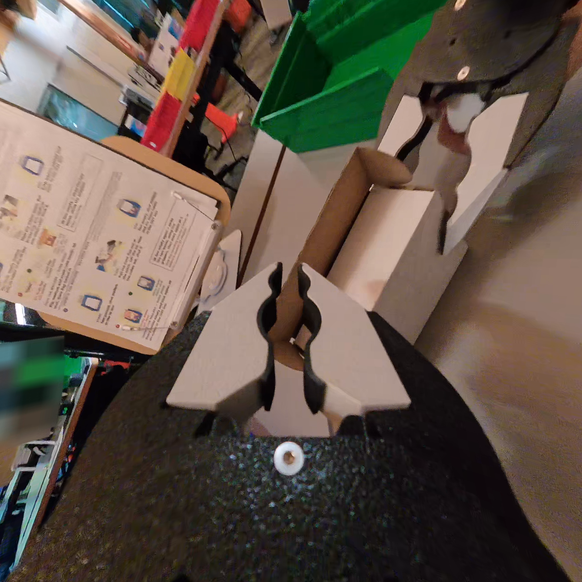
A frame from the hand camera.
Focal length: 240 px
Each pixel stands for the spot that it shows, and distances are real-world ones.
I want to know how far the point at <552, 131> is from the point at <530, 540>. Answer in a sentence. In the real scene, the point at <552, 131> and the point at <530, 540> are separated by 31.2 centimetres, point to point.
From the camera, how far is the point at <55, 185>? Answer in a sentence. The camera sees the point at <55, 185> at a depth of 39.7 centimetres.
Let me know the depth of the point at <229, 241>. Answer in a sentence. The camera is separated from the point at <229, 241> by 61.5 centimetres.
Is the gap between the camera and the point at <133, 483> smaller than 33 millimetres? No
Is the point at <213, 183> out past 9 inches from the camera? Yes
